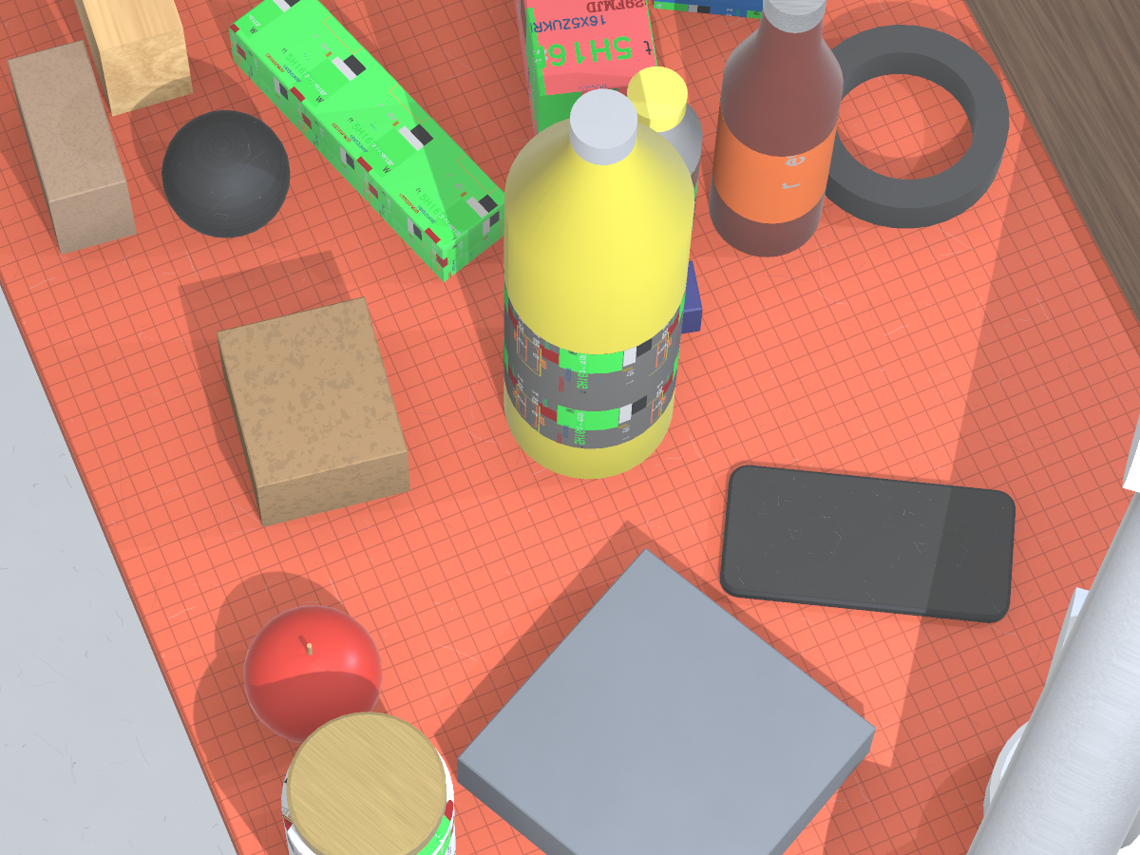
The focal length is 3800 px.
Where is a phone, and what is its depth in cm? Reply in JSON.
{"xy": [868, 543], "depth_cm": 193.2}
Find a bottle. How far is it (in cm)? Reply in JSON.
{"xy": [775, 131], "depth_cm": 187.5}
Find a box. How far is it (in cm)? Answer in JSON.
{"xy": [370, 131], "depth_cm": 198.5}
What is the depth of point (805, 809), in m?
1.843
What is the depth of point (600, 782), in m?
1.846
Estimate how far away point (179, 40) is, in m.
1.981
